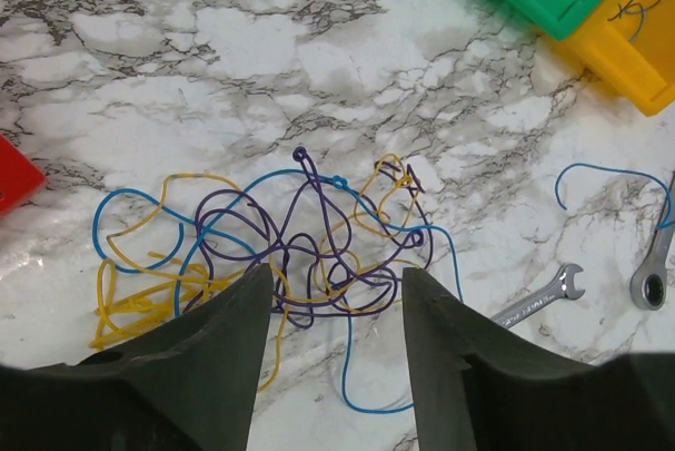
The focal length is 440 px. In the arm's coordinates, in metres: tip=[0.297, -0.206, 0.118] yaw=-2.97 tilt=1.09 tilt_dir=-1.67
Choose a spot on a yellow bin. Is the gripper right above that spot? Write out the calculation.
Yellow bin: at (604, 43)
Going straight down, the gripper lands at: (262, 283)
Gap right in the image ≈ 0.250 m
Gap up in the image ≈ 0.183 m
Image right, in the arm's axes = (cos(yaw), sin(yaw)) = (cos(-2.97), sin(-2.97)) = (-0.985, -0.171)
Image up, in the arm's axes = (-sin(yaw), cos(yaw)) = (0.171, -0.985)
Move = gap right × image right + gap up × image up = 0.250 × (-0.985, -0.171) + 0.183 × (0.171, -0.985) = (-0.215, -0.223) m
Target = tip + move = (0.297, -0.206) + (-0.215, -0.223) = (0.082, -0.429) m
Distance to move = √((-0.215)² + (-0.223)²) = 0.310 m
Lined up (within 0.02 m)? 0.310 ≥ 0.02, so no
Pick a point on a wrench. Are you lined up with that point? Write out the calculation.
Wrench: at (648, 283)
Going straight down, the gripper lands at: (262, 283)
Gap right in the image ≈ 0.344 m
Gap up in the image ≈ -0.001 m
Image right, in the arm's axes = (cos(yaw), sin(yaw)) = (cos(-2.97), sin(-2.97)) = (-0.985, -0.171)
Image up, in the arm's axes = (-sin(yaw), cos(yaw)) = (0.171, -0.985)
Move = gap right × image right + gap up × image up = 0.344 × (-0.985, -0.171) + (-0.001) × (0.171, -0.985) = (-0.339, -0.058) m
Target = tip + move = (0.297, -0.206) + (-0.339, -0.058) = (-0.042, -0.264) m
Distance to move = √((-0.339)² + (-0.058)²) = 0.344 m
Lined up (within 0.02 m)? 0.344 ≥ 0.02, so no
